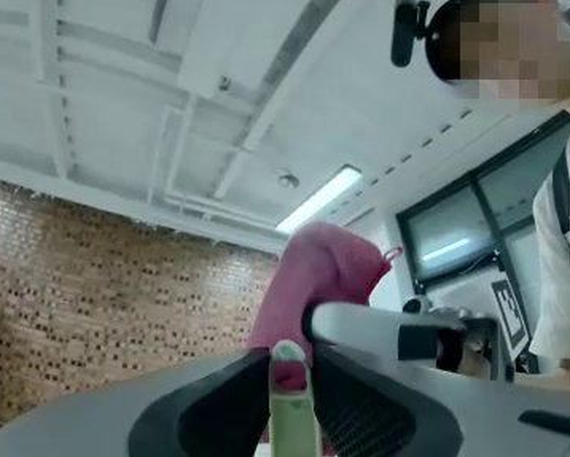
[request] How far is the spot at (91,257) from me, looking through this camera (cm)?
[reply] 210.4 centimeters
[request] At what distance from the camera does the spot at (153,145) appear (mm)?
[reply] 2179 millimeters
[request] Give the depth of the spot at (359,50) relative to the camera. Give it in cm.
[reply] 145.9 centimeters
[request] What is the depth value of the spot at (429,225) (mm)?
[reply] 2519 millimeters
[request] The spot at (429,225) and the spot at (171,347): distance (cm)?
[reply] 308.7 centimeters
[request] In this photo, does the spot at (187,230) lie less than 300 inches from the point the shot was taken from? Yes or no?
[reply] yes
